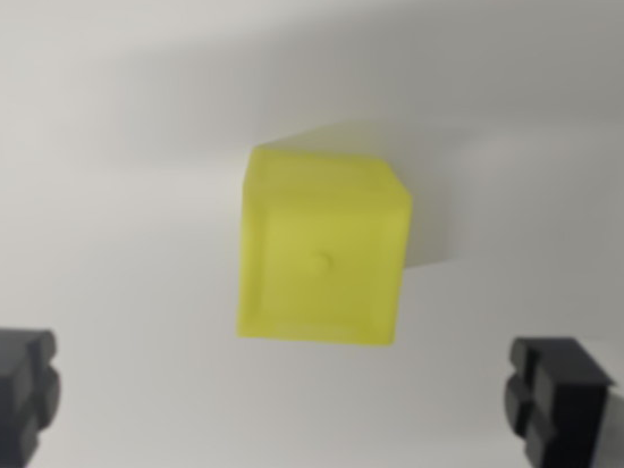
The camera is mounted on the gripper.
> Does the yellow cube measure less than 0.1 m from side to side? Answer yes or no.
yes
